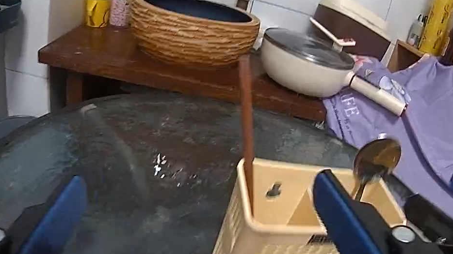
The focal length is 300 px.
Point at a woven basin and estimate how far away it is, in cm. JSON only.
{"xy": [180, 30], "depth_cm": 71.1}
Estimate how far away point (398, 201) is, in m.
0.441
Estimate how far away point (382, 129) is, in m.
0.699
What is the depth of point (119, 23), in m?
1.000
